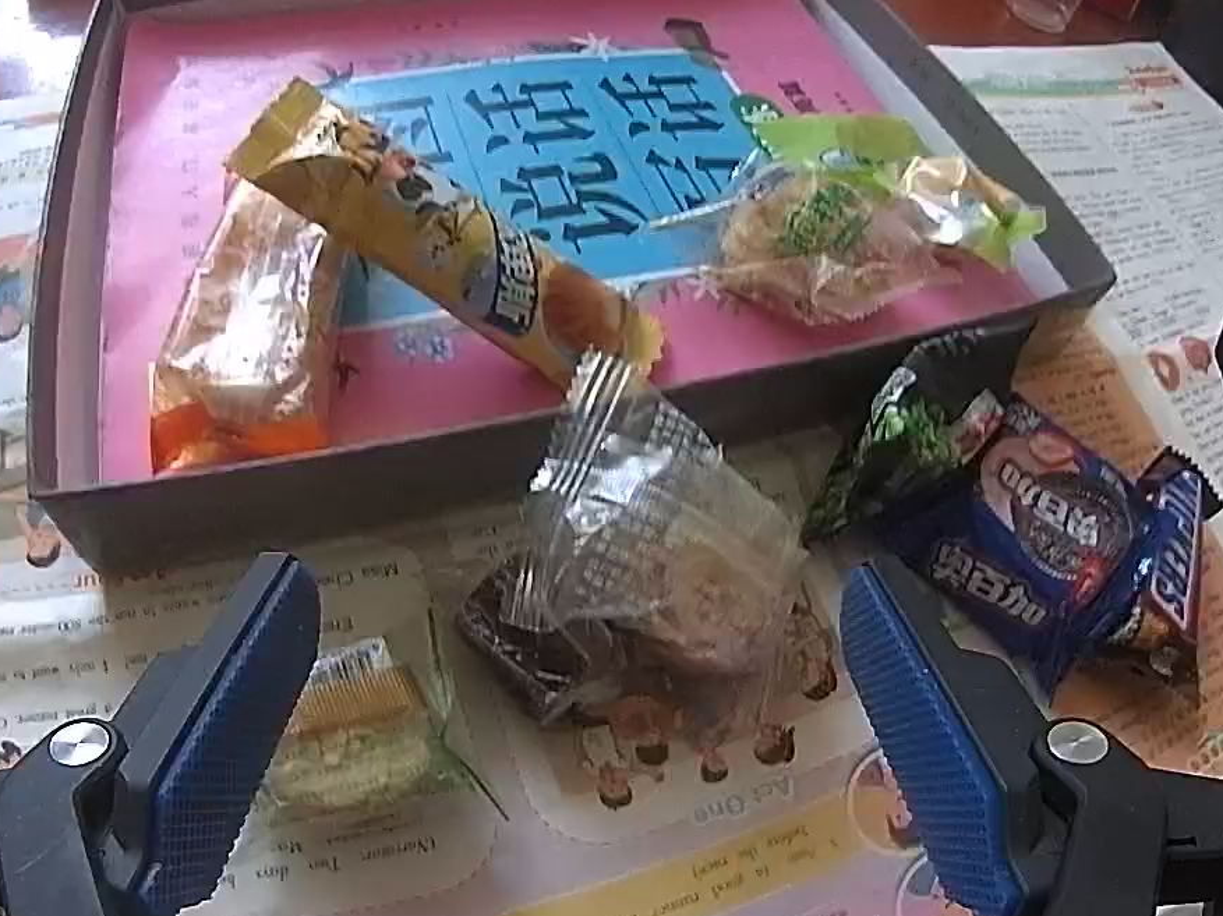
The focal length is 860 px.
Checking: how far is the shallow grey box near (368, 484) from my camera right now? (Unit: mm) The shallow grey box near (368, 484) sits 177 millimetres from the camera.
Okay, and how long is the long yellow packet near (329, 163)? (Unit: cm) Measured along its longest side, the long yellow packet near (329, 163) is about 11.5 centimetres.
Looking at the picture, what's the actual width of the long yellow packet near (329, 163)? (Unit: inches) The real width of the long yellow packet near (329, 163) is roughly 1.0 inches.
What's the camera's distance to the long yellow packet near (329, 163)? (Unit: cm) In camera coordinates, the long yellow packet near (329, 163) has a depth of 19.0 centimetres.
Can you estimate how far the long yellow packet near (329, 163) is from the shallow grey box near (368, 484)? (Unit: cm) From the shallow grey box near (368, 484) to the long yellow packet near (329, 163) it is 7.4 centimetres.
